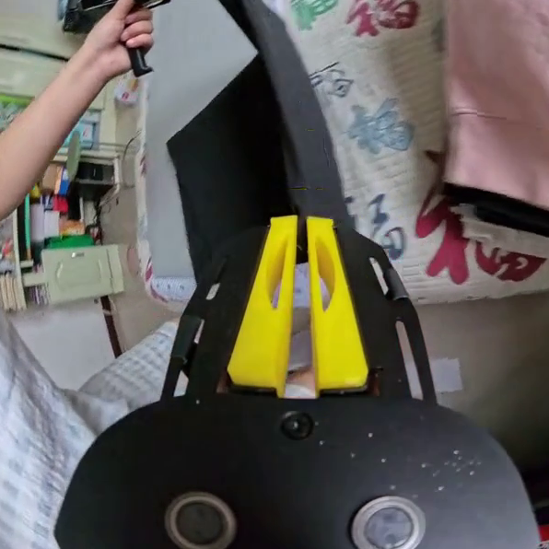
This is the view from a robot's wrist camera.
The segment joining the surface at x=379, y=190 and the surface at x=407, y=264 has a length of 0.11 metres.
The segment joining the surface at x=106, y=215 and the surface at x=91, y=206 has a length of 0.26 metres.
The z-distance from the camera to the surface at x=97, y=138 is 1.77 metres.
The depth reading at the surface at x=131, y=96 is 1.52 metres.
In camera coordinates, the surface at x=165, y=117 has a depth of 0.55 metres.
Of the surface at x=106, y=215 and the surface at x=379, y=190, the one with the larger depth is the surface at x=106, y=215.
